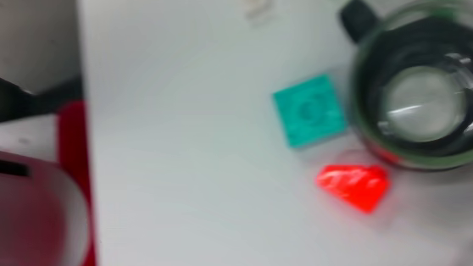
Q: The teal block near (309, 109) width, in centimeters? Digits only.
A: 3.3
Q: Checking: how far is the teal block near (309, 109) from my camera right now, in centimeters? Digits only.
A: 28.0
